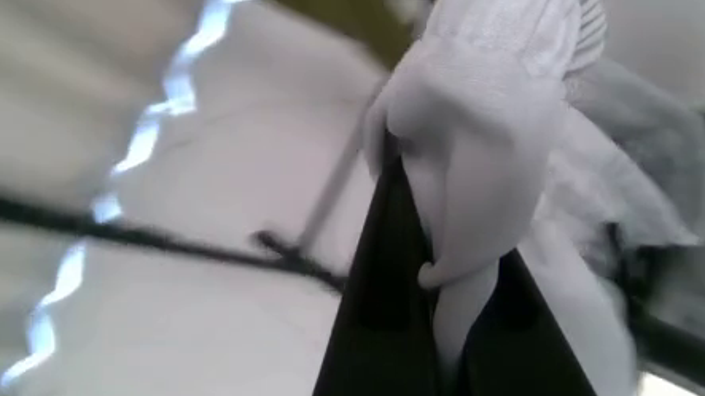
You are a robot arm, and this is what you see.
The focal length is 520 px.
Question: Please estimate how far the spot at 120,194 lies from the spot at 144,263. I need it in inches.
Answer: My estimate is 9.5 in.

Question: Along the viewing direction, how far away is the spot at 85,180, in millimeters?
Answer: Depth: 1442 mm.

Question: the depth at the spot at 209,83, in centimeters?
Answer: The spot at 209,83 sits about 148.5 cm away.

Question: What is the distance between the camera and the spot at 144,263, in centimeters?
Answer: It's roughly 141.3 cm from the lens.

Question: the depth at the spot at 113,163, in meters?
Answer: The camera is 1.479 m from the spot at 113,163.

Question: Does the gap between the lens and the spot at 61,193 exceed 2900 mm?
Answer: No

